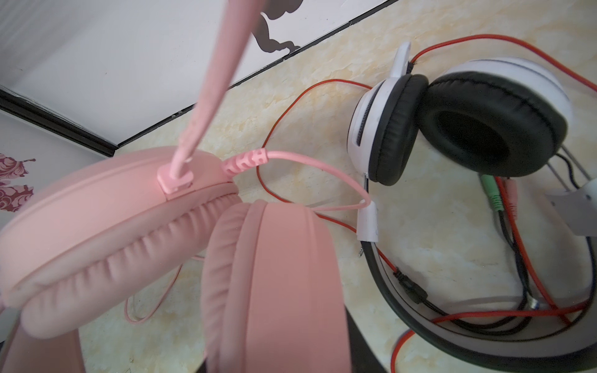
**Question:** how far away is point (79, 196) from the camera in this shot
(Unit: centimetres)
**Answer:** Around 8.3 centimeters

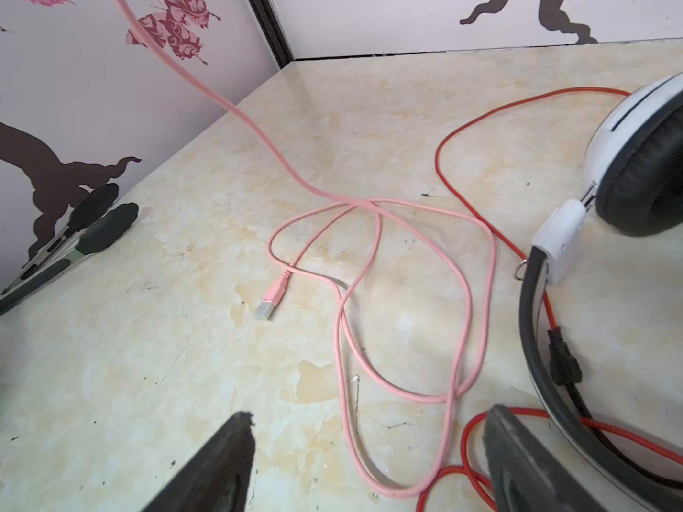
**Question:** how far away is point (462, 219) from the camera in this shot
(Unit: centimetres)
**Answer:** Around 28.2 centimeters

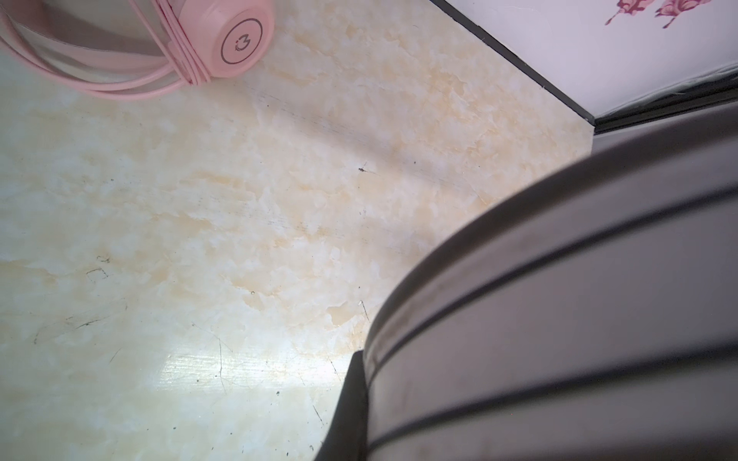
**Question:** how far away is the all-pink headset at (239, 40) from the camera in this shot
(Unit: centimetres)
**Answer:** Around 25.4 centimeters

